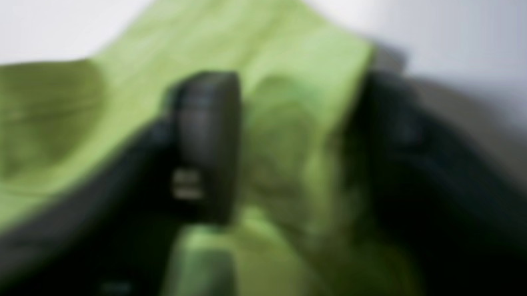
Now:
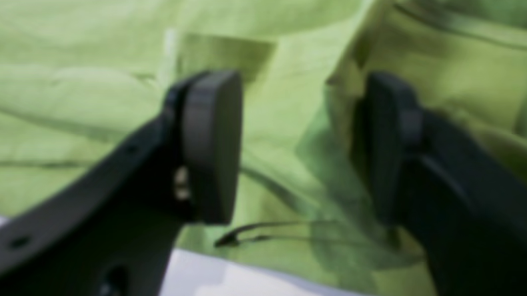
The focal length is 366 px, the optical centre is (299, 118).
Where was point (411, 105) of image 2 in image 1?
on the gripper
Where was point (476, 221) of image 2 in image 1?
on the gripper
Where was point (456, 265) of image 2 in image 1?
on the gripper
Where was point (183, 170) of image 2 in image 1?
on the gripper
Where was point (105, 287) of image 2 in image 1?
on the gripper
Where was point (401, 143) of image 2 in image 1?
on the gripper
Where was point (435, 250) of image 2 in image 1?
on the gripper
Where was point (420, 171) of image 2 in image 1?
on the gripper
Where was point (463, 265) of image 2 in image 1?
on the gripper
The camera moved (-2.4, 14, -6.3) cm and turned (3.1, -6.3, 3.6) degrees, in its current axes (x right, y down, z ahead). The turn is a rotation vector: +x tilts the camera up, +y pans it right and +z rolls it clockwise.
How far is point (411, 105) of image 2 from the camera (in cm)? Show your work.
Match in image 1: it moves with the camera, so can't triangulate
Estimated depth: about 8.6 cm
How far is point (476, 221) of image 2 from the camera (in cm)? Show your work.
Match in image 1: it moves with the camera, so can't triangulate
Estimated depth: about 6.3 cm
